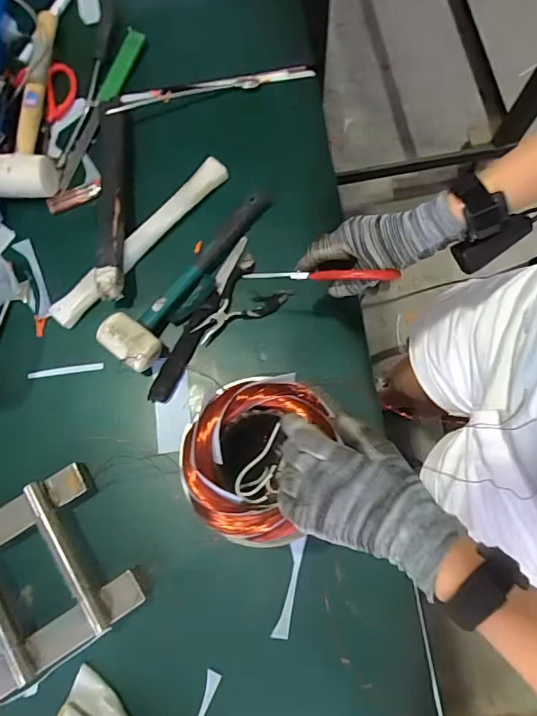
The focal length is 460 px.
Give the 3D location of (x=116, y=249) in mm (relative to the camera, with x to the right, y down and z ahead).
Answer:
(-188, -135, 565)

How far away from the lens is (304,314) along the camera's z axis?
1.942 feet

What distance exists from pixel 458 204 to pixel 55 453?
520 mm

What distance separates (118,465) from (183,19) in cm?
82.2

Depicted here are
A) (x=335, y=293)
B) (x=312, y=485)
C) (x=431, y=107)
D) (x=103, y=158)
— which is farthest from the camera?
(x=431, y=107)

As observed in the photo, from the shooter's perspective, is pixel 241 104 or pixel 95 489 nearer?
pixel 95 489

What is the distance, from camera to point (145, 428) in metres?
0.57

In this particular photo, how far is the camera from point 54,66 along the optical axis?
2.143 ft

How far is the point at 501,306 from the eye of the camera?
495 mm

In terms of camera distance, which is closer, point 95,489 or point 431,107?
point 95,489

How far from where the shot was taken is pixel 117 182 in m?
0.61

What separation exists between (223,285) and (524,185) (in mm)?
349

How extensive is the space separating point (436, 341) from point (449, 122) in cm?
115.8

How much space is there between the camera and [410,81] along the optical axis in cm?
139.7

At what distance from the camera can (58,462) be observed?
1.815ft

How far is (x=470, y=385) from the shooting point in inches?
22.47

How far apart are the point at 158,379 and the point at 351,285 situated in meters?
0.27

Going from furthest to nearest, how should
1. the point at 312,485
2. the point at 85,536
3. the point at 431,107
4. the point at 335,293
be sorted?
the point at 431,107
the point at 85,536
the point at 335,293
the point at 312,485

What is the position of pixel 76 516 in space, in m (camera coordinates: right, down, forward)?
(-0.227, 0.188, 0.538)

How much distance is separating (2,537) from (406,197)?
1.28 m

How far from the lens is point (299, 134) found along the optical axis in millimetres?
674

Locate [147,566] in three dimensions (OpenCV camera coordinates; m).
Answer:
(-0.140, 0.241, 0.528)
